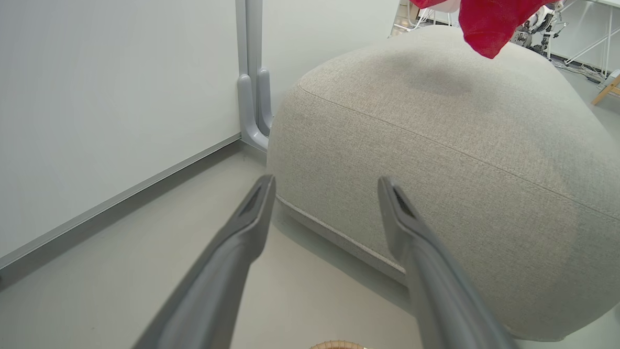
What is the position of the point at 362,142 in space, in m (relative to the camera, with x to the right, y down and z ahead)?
(0.072, -0.044, 0.351)

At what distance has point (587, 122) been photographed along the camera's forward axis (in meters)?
0.36

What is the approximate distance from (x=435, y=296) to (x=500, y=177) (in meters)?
0.30

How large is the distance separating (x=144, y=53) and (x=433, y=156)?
485mm

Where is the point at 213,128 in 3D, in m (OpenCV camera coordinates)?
(-0.235, -0.114, 0.630)

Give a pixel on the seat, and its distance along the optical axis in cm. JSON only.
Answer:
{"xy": [454, 148], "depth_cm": 31.0}

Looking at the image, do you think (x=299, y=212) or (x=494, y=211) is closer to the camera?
(x=494, y=211)

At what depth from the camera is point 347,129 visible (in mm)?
359

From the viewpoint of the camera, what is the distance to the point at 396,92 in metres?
0.37

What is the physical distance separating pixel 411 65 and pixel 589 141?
0.912ft

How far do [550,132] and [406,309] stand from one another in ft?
1.23

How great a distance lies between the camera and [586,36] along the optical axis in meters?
2.53

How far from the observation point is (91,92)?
0.39 metres

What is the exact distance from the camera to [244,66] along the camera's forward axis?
24.46 inches

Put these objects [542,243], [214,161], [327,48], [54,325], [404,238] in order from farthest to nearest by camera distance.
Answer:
[327,48], [214,161], [54,325], [542,243], [404,238]

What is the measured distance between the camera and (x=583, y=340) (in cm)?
45.7

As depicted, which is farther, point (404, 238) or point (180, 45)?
point (180, 45)

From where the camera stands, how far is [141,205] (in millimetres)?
583
